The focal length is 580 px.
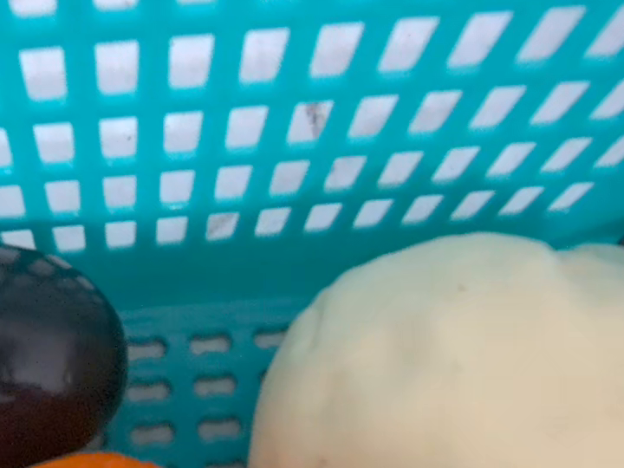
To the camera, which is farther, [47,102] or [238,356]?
[238,356]

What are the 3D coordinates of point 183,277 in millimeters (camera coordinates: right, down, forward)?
(-29, 9, 131)

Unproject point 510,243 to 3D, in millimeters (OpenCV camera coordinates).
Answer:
(27, 2, 101)

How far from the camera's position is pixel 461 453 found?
0.264 feet

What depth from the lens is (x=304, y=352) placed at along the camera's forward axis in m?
0.096

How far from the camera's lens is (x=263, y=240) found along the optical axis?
13.0cm

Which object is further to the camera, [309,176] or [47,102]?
[309,176]

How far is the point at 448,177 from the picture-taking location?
13.1 cm

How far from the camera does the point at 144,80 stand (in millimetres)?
86

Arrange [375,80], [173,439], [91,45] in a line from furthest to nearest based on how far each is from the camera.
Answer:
[173,439]
[375,80]
[91,45]

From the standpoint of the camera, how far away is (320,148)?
11.2 centimetres

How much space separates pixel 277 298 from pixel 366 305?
0.053m

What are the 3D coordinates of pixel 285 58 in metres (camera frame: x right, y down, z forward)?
(-0.005, -0.024, 0.093)

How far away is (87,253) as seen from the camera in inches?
4.56

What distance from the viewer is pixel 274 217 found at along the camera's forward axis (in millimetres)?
125

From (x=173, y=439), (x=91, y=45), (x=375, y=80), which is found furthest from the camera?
(x=173, y=439)

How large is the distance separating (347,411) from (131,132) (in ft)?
0.174

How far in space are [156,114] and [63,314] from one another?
3.5 centimetres

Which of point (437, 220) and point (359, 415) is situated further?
point (437, 220)

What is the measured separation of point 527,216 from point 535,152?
0.077ft

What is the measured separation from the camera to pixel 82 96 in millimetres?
85

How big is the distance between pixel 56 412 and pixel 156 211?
0.137ft
